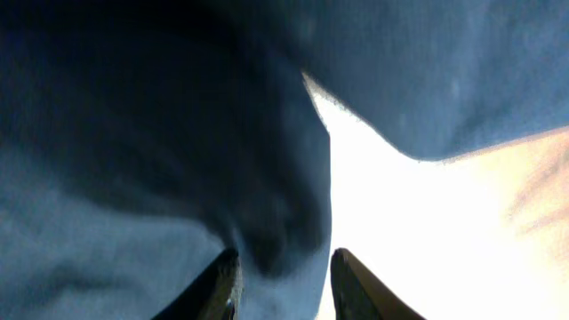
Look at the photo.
* **the point at (371,227) z distance from camera:** 13.3 centimeters
* **farther of the point at (26,166) and the point at (69,282):** the point at (69,282)
* **depth of the point at (298,128):** 10.6 centimeters
* **the point at (284,113) depth estimate:** 10.3 centimeters
* **estimated depth of the point at (236,199):** 11.2 centimeters
* **the point at (91,236) camera distance:** 11.4 centimeters
